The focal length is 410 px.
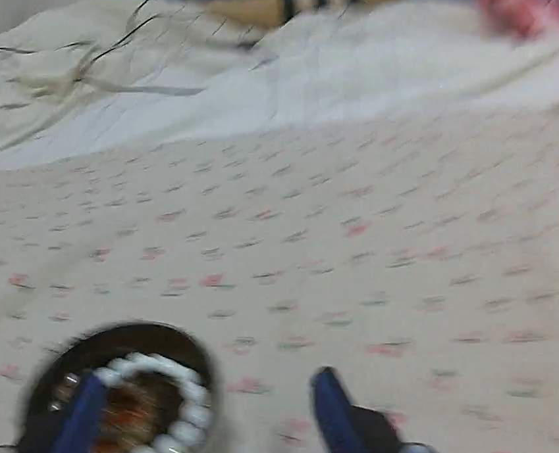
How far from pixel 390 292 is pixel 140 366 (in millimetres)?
151

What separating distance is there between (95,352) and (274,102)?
425 mm

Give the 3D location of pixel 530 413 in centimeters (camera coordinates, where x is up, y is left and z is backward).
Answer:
(-8.2, -12.6, -15.4)

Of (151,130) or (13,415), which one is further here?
(151,130)

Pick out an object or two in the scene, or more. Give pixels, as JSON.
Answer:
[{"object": "white bracelet", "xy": [187, 429]}]

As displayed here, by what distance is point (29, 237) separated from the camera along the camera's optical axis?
328mm

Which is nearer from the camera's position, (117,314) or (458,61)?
(117,314)

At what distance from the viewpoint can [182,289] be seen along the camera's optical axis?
26.8 cm

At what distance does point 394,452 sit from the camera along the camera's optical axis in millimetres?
76

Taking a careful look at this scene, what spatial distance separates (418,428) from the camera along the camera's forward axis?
163mm

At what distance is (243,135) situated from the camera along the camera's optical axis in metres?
0.454

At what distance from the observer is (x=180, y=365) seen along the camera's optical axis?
0.569 ft

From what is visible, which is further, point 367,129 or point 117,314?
point 367,129

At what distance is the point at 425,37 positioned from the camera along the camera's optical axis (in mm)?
695

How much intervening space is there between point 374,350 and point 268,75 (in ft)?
1.493

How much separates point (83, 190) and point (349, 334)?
0.323 meters

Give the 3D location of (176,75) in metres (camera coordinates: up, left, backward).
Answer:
(0.266, 0.168, -0.657)

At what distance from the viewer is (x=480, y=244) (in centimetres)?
26.2
